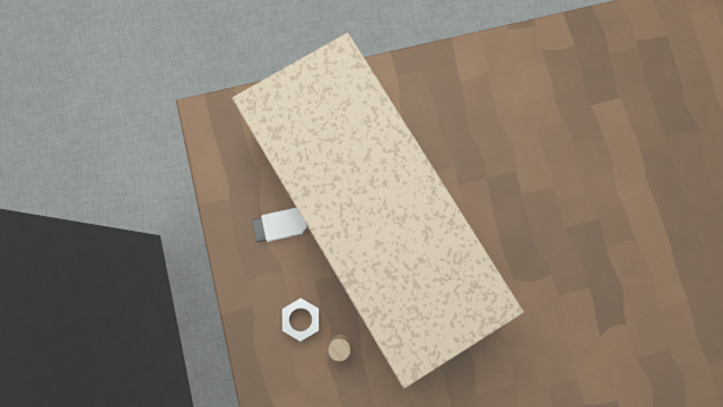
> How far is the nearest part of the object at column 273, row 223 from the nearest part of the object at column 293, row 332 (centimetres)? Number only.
5.7
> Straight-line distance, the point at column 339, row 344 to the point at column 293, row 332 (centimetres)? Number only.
4.3
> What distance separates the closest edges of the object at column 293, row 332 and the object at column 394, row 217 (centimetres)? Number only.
3.2
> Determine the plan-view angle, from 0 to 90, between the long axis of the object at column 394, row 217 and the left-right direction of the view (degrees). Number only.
59
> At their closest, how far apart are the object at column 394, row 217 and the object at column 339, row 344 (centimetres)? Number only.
2.4
